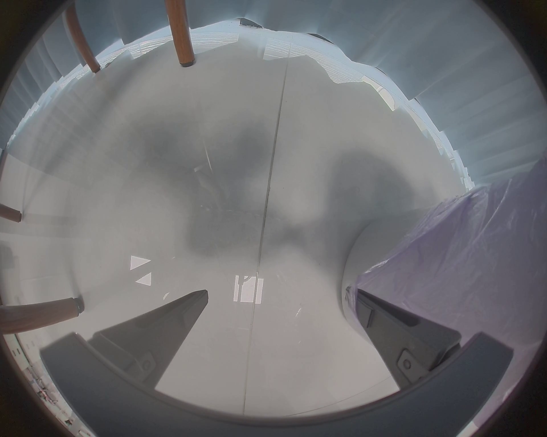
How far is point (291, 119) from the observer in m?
0.187

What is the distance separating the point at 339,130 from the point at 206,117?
200 millimetres

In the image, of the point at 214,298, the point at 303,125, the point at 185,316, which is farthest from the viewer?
the point at 303,125

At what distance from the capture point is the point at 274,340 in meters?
0.148

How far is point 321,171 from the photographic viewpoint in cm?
18.6

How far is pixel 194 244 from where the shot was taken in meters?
0.144

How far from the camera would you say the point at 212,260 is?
146mm

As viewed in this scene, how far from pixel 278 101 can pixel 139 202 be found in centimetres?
23.2

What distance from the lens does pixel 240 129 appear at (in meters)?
0.169

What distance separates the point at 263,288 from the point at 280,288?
1.9 cm

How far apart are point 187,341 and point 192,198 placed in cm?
17.0

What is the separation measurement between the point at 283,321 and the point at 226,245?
0.368 ft

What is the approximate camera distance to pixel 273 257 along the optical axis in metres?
0.160

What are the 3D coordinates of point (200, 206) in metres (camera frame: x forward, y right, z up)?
(0.150, -0.078, 0.013)

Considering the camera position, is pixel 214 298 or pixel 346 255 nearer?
pixel 214 298

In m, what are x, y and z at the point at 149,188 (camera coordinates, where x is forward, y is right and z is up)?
(0.138, -0.142, 0.035)

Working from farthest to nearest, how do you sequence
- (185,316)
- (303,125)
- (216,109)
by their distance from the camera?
1. (303,125)
2. (216,109)
3. (185,316)

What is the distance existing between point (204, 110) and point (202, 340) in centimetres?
29.1

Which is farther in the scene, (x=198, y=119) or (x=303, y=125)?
(x=303, y=125)

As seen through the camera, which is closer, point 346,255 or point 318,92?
point 346,255

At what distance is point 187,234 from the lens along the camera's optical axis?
0.144 metres

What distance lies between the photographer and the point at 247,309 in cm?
14.8

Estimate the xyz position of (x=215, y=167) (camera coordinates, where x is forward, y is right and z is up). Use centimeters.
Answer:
(15.7, -6.6, 5.9)
